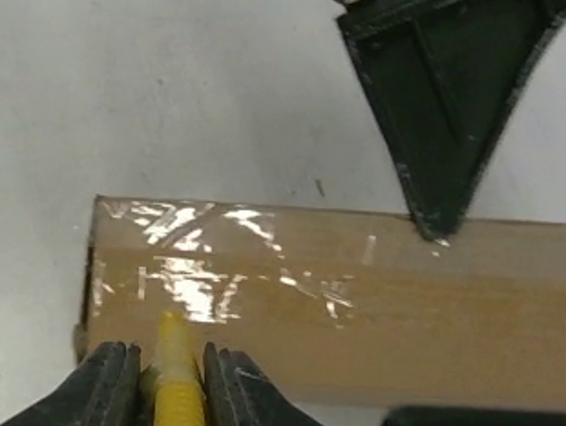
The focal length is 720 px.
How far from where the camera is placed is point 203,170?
17.41 inches

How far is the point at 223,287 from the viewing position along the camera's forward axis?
0.818 ft

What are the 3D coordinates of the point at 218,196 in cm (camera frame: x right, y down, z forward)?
(-4.0, -1.0, 43.9)

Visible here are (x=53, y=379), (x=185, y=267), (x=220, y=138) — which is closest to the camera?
(x=185, y=267)

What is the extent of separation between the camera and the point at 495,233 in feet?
0.87

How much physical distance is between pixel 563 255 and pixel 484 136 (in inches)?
2.03

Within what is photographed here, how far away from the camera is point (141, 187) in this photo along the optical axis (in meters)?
0.43

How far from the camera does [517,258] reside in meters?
0.26

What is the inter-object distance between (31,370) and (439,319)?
9.62 inches

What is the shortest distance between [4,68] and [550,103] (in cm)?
35.4

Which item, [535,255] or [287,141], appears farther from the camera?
[287,141]

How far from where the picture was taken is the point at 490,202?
46.6 centimetres

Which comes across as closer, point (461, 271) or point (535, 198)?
point (461, 271)

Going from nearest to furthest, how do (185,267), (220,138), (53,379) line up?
1. (185,267)
2. (53,379)
3. (220,138)

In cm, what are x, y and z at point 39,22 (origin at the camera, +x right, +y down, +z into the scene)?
(-16.0, -12.5, 44.8)

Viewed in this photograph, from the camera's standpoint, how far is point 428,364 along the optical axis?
255 mm

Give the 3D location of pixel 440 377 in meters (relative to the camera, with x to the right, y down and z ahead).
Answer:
(0.051, 0.054, 0.256)

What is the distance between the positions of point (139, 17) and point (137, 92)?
54 millimetres

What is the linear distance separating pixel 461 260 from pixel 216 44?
0.851 ft

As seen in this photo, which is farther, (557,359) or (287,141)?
(287,141)

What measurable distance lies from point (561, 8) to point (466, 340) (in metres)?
0.11

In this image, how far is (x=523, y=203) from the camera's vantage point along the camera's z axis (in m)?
0.47

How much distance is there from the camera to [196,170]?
1.448 feet
